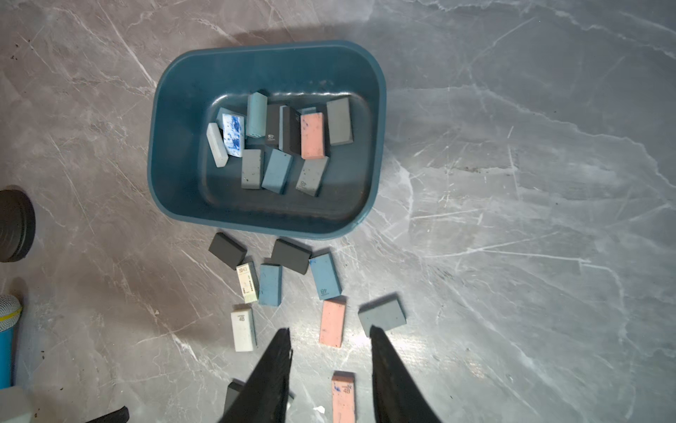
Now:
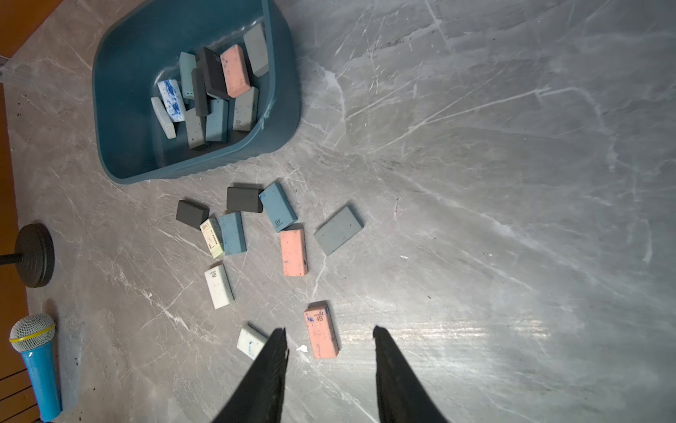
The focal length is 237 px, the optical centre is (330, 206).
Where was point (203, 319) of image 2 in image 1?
[216, 354]
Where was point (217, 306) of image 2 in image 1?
[238, 349]
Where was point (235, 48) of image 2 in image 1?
[319, 115]
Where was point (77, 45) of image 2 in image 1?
[115, 15]
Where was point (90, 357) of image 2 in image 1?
[63, 355]
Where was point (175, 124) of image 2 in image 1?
[230, 156]
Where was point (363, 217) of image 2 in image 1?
[407, 311]
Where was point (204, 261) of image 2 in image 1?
[230, 298]
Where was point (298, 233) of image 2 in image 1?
[342, 307]
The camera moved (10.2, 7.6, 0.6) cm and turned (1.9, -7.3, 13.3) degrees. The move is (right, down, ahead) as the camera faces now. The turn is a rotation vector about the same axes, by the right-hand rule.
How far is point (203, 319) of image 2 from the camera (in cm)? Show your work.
In image 1: (216, 354)
Lens distortion: small, but non-square pixels can throw off triangulation
Estimated depth: about 30.5 cm
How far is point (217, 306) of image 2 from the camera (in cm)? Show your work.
In image 1: (238, 349)
Lens distortion: small, but non-square pixels can throw off triangulation
Estimated depth: about 28.4 cm
